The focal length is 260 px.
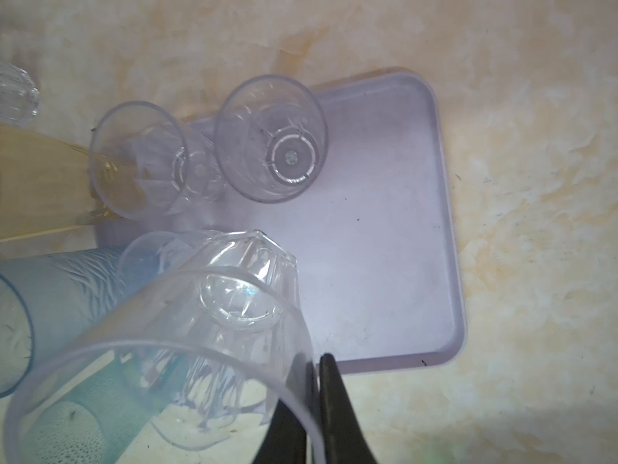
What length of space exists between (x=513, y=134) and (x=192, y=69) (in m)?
0.33

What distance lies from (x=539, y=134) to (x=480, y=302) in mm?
159

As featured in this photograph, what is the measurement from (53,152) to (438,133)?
31.7cm

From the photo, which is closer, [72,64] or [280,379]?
[280,379]

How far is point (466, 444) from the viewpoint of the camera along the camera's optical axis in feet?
0.91

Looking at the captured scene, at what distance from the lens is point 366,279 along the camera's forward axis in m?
0.27

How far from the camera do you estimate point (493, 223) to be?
250 millimetres

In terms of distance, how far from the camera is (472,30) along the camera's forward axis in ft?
0.77

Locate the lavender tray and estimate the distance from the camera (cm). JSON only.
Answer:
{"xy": [393, 240], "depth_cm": 26.2}

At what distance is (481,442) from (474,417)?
2.6 centimetres

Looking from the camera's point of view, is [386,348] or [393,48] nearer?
[393,48]

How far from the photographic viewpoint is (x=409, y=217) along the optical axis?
0.26m

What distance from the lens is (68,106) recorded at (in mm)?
301

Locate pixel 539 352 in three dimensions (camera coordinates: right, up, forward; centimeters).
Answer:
(22.7, -11.0, 25.7)

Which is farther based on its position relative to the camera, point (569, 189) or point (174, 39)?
point (174, 39)

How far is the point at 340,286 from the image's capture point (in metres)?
0.28

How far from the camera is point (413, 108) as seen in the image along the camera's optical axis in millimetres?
245

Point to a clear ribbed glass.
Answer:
[210,306]

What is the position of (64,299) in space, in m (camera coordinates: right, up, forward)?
(-0.168, -0.043, 0.183)
